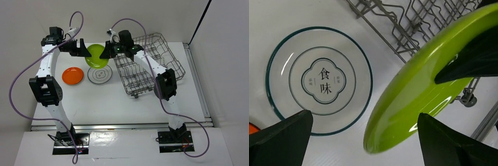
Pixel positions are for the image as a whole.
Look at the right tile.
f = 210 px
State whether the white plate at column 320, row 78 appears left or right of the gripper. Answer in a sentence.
To line up with the white plate at column 320, row 78, the gripper must shift left.
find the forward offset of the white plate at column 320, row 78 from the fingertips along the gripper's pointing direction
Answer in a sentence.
Along where the gripper points, the separation between its tips and the white plate at column 320, row 78 is 160 mm.
